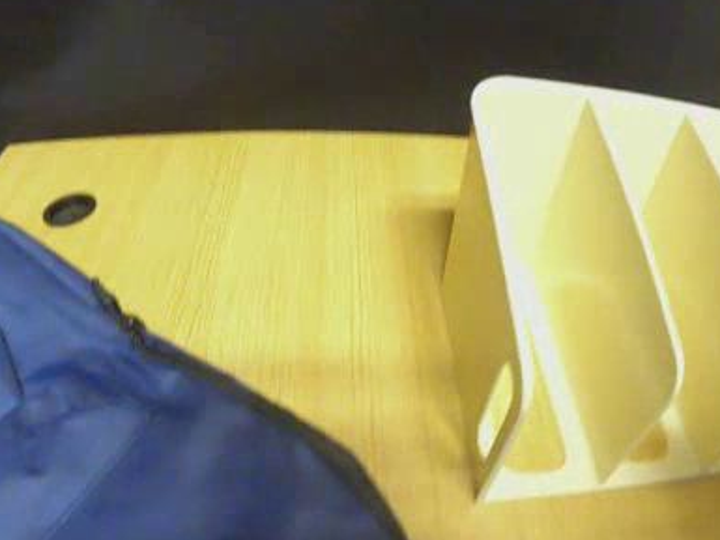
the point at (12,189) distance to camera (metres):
0.580
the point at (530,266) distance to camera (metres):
0.500
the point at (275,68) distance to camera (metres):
0.568
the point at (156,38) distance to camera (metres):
0.526
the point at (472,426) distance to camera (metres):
0.370
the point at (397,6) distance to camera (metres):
0.507
